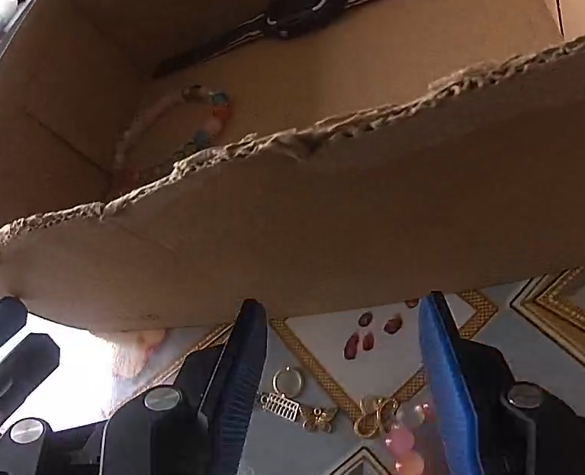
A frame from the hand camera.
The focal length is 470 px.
Give the depth of pixel (309, 273) relative to the camera. A rough figure will do. -> Its depth is about 14cm.
Give the depth of pixel (9, 156) relative to the camera. A rough figure will do. -> Its depth is about 23cm.
Give the depth of pixel (371, 223) relative to the camera. A rough figure will do. -> Its depth is about 11cm.
Give the depth of pixel (390, 395) relative to the camera. A rough figure will do. -> Its depth is about 16cm.
Give the depth of pixel (326, 232) relative to the camera. A rough figure will do. -> Its depth is about 11cm.
Give the depth of pixel (246, 97) relative to the camera. A rough figure will do. -> Its depth is about 27cm.
